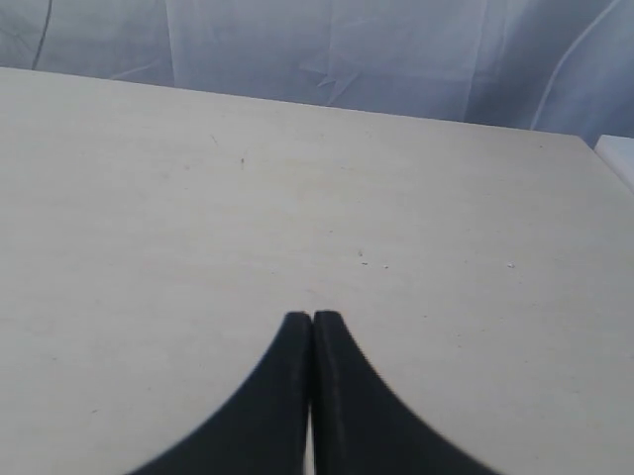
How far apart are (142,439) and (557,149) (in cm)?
56.9

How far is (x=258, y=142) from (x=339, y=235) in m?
0.18

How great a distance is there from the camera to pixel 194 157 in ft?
1.65

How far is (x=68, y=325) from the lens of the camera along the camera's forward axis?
0.31 metres

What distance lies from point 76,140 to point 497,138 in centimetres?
49.4

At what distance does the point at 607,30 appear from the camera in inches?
27.64

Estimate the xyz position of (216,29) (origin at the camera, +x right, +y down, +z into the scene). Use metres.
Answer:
(-0.149, -0.281, 0.734)

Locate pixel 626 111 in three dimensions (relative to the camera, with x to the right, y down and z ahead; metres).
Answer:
(0.487, -0.166, 0.772)

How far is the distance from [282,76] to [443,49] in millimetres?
247

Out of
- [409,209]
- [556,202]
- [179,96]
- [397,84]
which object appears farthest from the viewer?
[397,84]

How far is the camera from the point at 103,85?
624 millimetres

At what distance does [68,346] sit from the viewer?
30.1cm

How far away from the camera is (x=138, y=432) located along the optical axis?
0.861ft

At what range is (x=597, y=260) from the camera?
1.428 feet

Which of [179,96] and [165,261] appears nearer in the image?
[165,261]

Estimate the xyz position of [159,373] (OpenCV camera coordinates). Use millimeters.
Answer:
(-93, 93, 292)

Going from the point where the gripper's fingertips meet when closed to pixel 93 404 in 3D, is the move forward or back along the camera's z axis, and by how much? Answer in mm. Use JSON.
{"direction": "forward", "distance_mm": 152}

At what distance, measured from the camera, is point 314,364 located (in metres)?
0.09

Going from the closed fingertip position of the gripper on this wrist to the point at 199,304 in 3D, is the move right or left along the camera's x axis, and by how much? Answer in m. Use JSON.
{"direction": "left", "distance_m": 0.080}

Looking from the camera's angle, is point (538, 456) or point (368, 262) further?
point (368, 262)

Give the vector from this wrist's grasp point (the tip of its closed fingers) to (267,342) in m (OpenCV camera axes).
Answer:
(-0.031, 0.050, 0.199)

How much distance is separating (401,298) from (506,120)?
1.761 ft

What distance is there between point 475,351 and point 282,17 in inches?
22.20

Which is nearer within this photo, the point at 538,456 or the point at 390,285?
the point at 538,456

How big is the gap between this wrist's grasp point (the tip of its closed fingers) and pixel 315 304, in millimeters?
235

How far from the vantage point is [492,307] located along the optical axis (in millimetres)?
372

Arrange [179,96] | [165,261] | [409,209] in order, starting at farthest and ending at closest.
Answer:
[179,96] → [409,209] → [165,261]
